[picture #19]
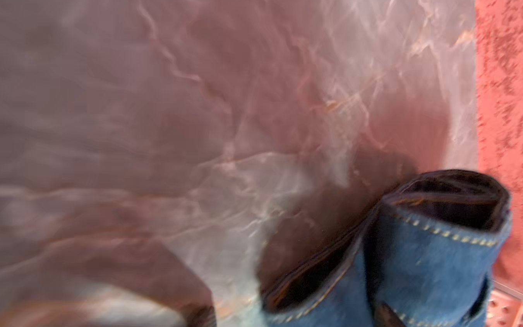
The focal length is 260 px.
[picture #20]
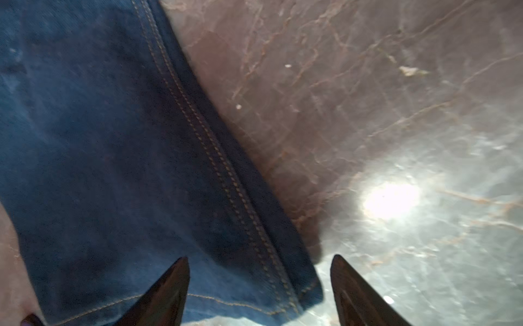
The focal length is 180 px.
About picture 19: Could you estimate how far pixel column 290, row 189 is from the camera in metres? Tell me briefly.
The depth is 0.11 meters.
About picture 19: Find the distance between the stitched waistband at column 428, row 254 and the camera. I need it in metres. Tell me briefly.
Close to 0.09 meters.
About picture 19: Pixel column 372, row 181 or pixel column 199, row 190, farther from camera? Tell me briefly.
I'd go with pixel column 372, row 181.
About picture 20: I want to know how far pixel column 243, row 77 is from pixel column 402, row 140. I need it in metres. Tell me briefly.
About 0.10 meters, straight-line.
